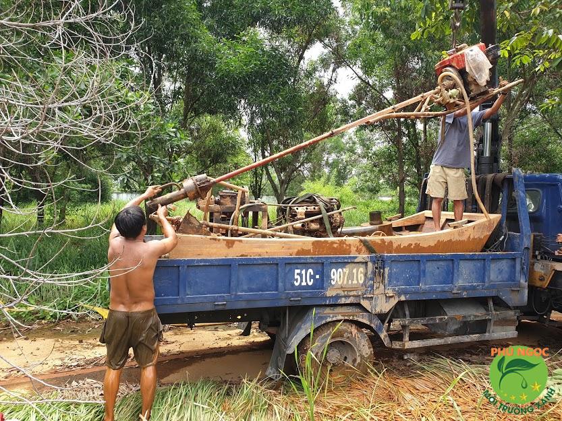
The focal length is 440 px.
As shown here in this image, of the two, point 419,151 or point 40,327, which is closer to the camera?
point 40,327

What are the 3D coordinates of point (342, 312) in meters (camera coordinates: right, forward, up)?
(0.56, 4.05, -0.93)

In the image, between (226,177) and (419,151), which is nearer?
(226,177)

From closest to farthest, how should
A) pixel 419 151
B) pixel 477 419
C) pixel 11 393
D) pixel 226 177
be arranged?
pixel 11 393 < pixel 477 419 < pixel 226 177 < pixel 419 151

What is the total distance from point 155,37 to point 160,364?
600 cm

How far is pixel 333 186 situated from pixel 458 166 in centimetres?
1436

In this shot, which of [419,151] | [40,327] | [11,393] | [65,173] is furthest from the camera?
[419,151]

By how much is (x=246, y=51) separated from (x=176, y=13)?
150 cm

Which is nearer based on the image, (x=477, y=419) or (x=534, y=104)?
(x=477, y=419)

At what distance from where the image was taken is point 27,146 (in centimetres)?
638

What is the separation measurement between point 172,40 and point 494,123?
5.79 meters

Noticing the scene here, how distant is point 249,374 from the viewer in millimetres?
4617

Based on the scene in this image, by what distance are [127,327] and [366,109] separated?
11.7 meters

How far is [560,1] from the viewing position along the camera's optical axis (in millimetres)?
5453

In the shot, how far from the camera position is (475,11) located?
729 cm

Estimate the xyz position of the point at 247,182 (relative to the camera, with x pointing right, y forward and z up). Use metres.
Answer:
(-1.06, 14.17, 0.89)

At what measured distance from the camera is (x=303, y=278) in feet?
12.8

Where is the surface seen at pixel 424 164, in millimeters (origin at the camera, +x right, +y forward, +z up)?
(4125, 12664, 1317)

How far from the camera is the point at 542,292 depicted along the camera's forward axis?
5.06 metres

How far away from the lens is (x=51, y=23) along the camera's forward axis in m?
2.46

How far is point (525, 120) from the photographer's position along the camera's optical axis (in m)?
15.3

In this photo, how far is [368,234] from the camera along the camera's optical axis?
524 cm

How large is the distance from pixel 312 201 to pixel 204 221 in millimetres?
1242
